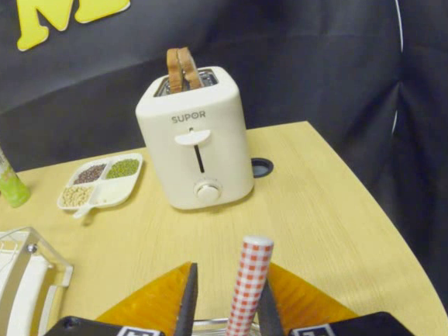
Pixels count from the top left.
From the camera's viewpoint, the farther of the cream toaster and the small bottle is the small bottle.
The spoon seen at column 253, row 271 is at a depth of 8.9 centimeters.
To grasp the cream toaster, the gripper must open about 11.5 centimeters.
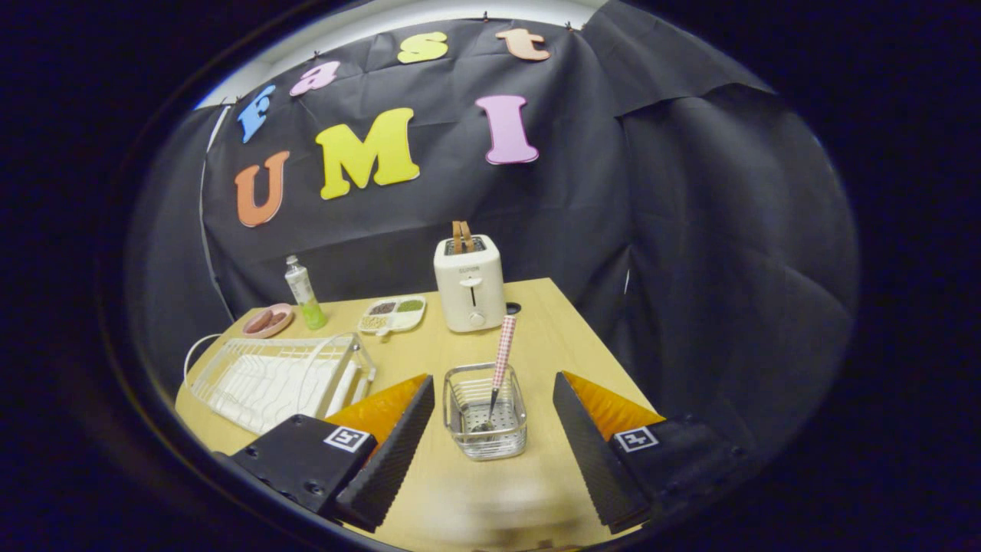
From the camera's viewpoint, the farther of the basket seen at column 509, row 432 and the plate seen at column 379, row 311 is the plate.
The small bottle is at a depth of 45.2 centimeters.
